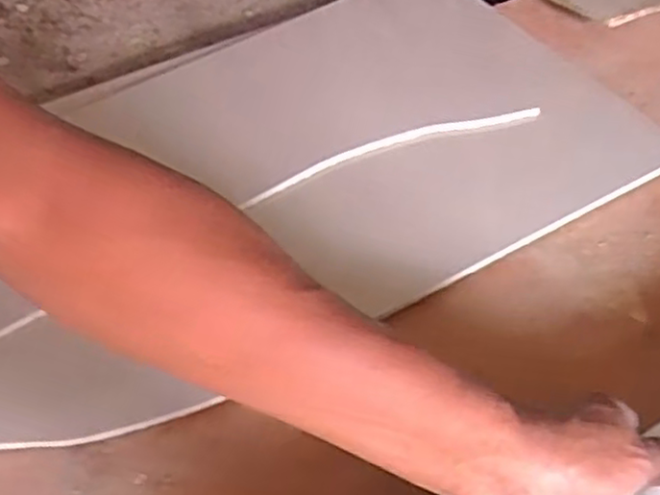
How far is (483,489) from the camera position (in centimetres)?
33.0

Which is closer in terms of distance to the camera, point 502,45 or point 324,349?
point 324,349

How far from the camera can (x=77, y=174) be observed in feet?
1.00

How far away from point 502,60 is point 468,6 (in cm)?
10.7

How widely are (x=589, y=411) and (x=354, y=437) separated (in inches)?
4.65

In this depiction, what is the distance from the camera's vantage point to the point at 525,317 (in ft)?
1.63

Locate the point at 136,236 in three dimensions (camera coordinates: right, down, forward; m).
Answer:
(-0.082, -0.005, 0.314)

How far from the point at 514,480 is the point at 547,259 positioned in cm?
23.2

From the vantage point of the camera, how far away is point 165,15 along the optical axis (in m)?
0.83

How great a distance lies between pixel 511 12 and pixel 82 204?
1.840 ft

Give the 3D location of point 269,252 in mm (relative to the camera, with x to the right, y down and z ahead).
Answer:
(-28, 2, 337)

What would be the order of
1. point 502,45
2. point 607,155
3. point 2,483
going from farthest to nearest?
point 502,45 → point 607,155 → point 2,483

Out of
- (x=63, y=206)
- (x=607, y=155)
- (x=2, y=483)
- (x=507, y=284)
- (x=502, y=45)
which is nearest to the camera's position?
(x=63, y=206)

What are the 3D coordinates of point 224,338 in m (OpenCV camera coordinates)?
(-0.047, 0.041, 0.325)

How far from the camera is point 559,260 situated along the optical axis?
0.52m

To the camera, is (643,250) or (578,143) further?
(578,143)

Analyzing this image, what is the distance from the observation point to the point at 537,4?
2.357ft

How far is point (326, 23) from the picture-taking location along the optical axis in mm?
736

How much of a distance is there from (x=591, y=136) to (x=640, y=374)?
0.22m

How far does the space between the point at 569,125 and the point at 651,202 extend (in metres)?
0.10

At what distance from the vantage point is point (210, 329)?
323 mm

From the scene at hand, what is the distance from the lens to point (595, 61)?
64.7 centimetres

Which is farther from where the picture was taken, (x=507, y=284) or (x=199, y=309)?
(x=507, y=284)
